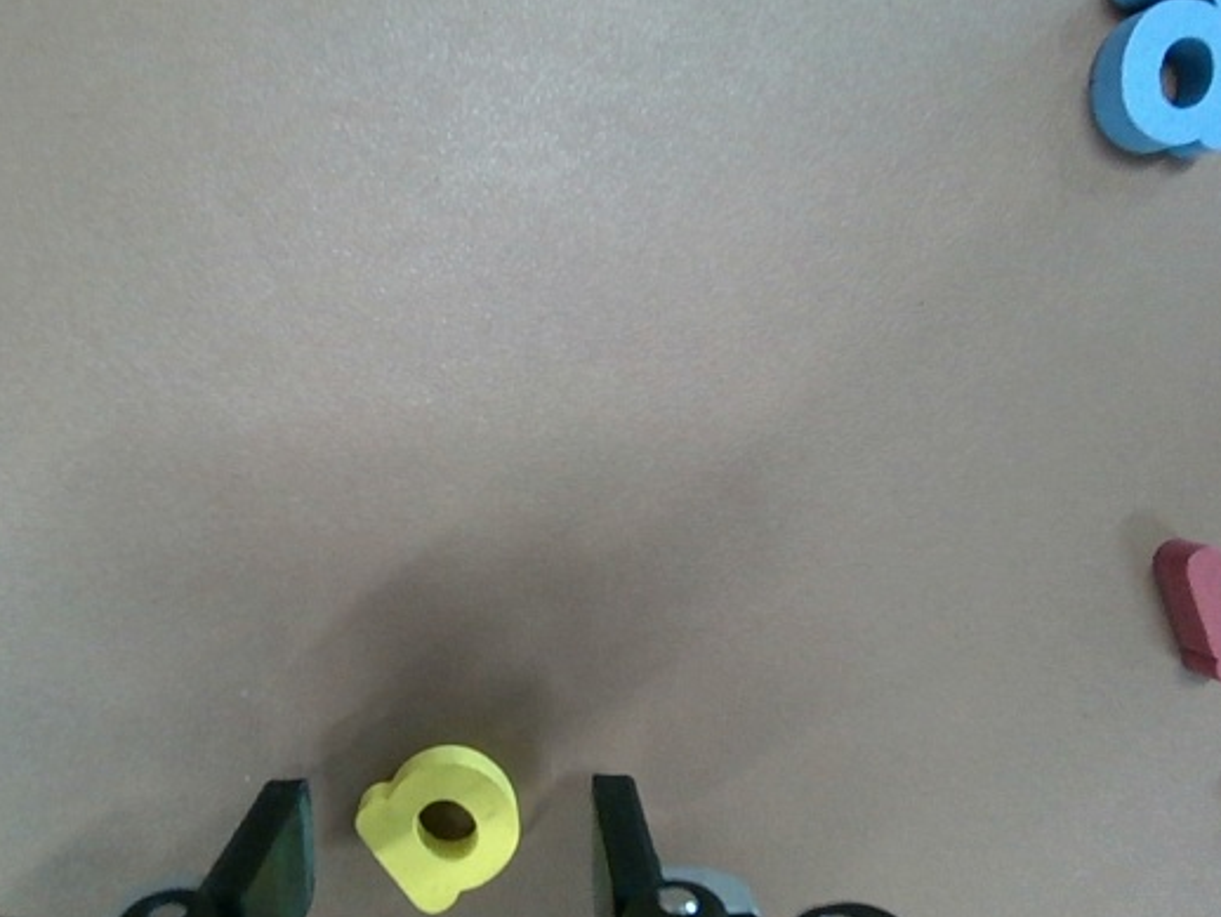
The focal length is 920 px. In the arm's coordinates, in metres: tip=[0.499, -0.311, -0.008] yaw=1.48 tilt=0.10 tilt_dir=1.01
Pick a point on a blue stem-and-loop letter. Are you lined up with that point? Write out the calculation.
Blue stem-and-loop letter: at (1170, 88)
Where the gripper would land: (452, 827)
Error right in the picture ≈ 0.133 m
Error up in the picture ≈ 0.130 m
Picture right, in the arm's axes = (cos(yaw), sin(yaw)) = (cos(1.48), sin(1.48)) = (0.091, 0.996)
Picture up, in the arm's axes = (-sin(yaw), cos(yaw)) = (-0.996, 0.091)
Move = error right · picture right + error up · picture up = 0.133 · (0.091, 0.996) + 0.130 · (-0.996, 0.091) = (-0.117, 0.144) m
New position = tip + move = (0.499, -0.311) + (-0.117, 0.144) = (0.382, -0.167) m
Length of the move = √((-0.117)² + 0.144²) = 0.186 m
Lined up (within 0.02 m)? 0.186 ≥ 0.02, so no
